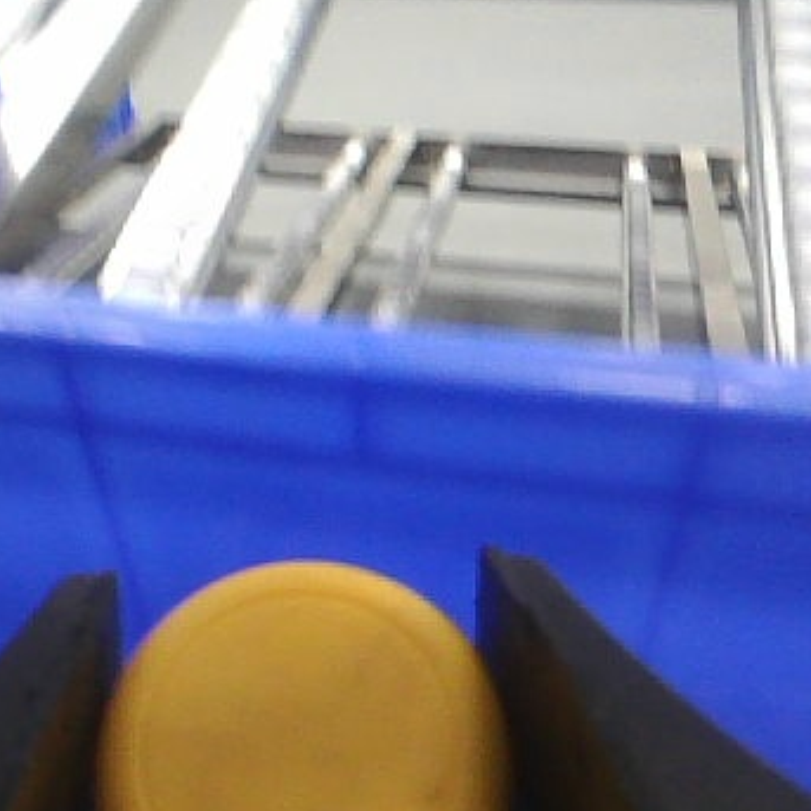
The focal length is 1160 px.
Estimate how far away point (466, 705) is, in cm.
9.8
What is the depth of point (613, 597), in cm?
28.1
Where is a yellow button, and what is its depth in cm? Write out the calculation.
Location: (308, 762)
Edges: (102, 745), (504, 745)
Size in the image = 504 - 102 = 402 px
True size: about 3.4 cm
Distance = focal length * true size / size in the image = 1160 * 3.4 / 402 = 9.8 cm
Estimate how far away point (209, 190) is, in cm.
57.2
